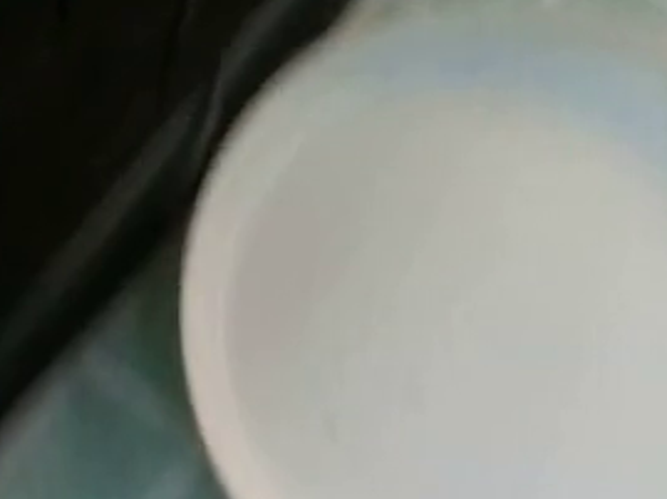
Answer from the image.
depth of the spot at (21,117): 40.3 cm
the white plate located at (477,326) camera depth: 41.3 cm
